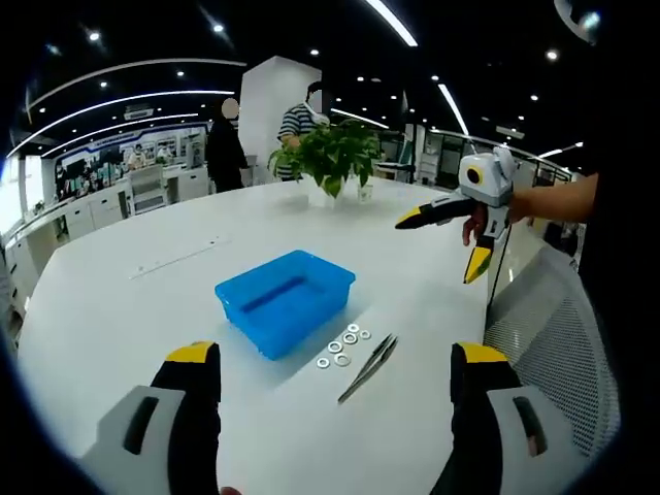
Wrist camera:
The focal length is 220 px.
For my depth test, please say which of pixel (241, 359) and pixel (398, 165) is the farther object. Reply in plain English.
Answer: Comparing pixel (241, 359) with pixel (398, 165), the object at greater depth is pixel (398, 165).
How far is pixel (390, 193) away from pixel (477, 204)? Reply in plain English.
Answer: Measured point to point, pixel (390, 193) and pixel (477, 204) are 98.8 centimetres apart.
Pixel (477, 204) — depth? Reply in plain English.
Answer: The camera is separated from pixel (477, 204) by 27.0 centimetres.
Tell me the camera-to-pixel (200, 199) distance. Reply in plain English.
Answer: Pixel (200, 199) appears at a camera distance of 88.5 centimetres.
